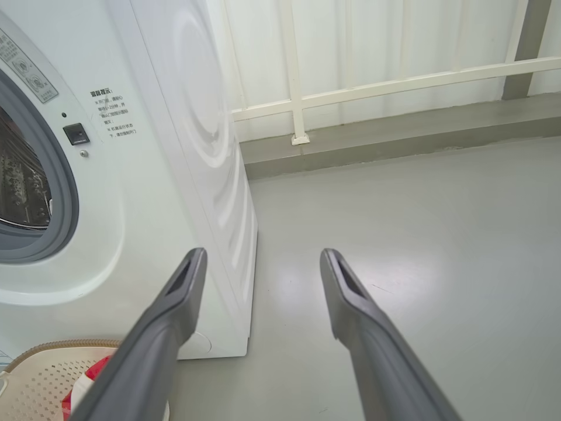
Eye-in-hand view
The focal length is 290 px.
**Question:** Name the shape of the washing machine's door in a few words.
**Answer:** Round

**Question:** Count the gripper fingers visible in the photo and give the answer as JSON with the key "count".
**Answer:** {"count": 2}

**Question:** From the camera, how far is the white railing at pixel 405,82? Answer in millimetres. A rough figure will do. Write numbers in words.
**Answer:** One thousand fifty-eight millimetres.

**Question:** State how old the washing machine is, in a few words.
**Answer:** Can't tell from the photo

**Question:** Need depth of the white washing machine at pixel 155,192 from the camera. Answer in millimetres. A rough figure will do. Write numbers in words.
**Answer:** Three hundred twelve millimetres.

